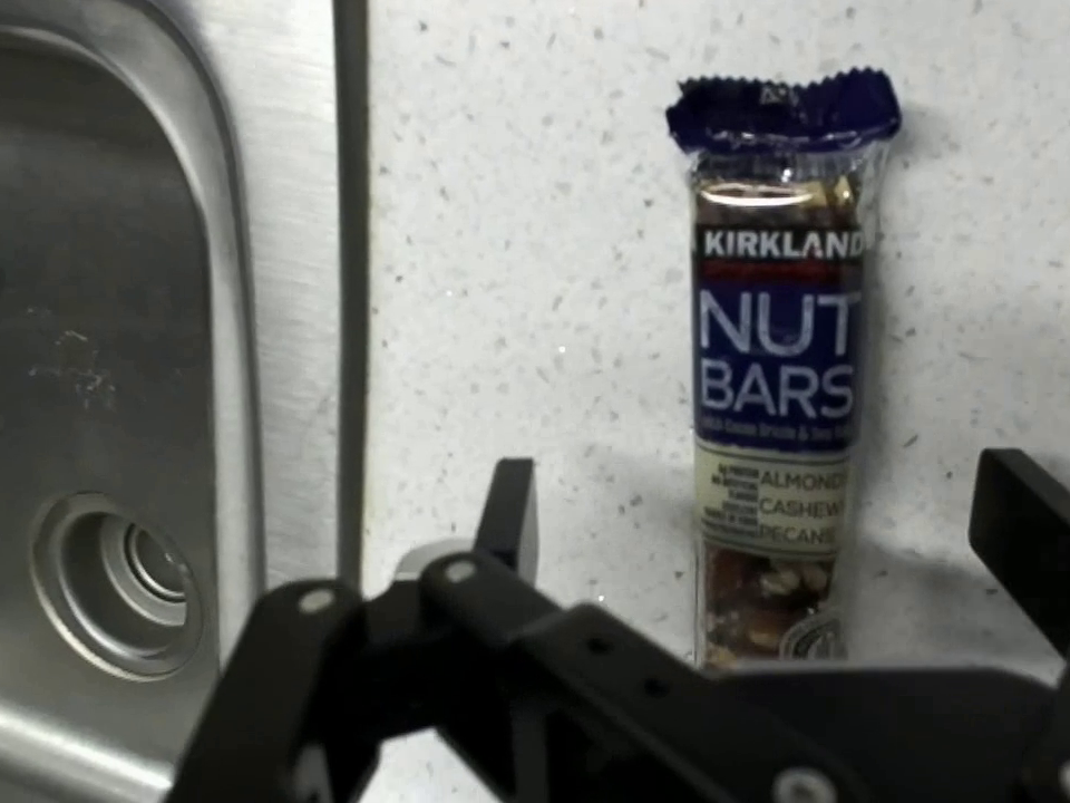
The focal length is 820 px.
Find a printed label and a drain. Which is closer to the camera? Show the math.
Printed label: pixel (775, 274), depth ≈ 15.6 cm
Drain: pixel (116, 587), depth ≈ 44.9 cm
Comparison: 15.6 < 44.9
Answer: printed label
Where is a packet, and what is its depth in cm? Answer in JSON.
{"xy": [785, 143], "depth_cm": 15.5}
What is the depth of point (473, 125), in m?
0.179
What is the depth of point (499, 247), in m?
0.185
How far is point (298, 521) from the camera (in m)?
0.215
